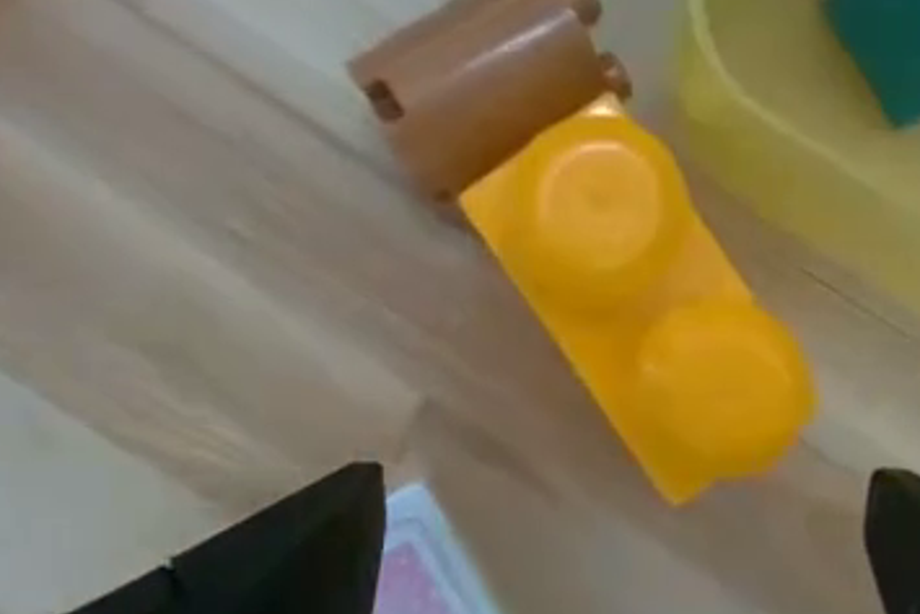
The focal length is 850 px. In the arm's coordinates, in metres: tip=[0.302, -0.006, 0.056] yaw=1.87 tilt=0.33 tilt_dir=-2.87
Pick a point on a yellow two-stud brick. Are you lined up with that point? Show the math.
Yellow two-stud brick: pixel (644, 312)
Spot straight below the gripper: (598, 435)
Error right in the image ≈ 0.003 m
Error up in the image ≈ 0.024 m
Image right, in the arm's axes = (cos(yaw), sin(yaw)) = (cos(1.87), sin(1.87)) = (-0.295, 0.956)
Image up, in the arm's axes = (-sin(yaw), cos(yaw)) = (-0.956, -0.295)
Move = error right × image right + error up × image up = 0.003 × (-0.295, 0.956) + 0.024 × (-0.956, -0.295) = (-0.024, -0.004) m
Target = tip + move = (0.302, -0.006) + (-0.024, -0.004) = (0.278, -0.010) m
Length of the move = √((-0.024)² + (-0.004)²) = 0.024 m
Lined up (within 0.02 m)? 0.024 ≥ 0.02, so no
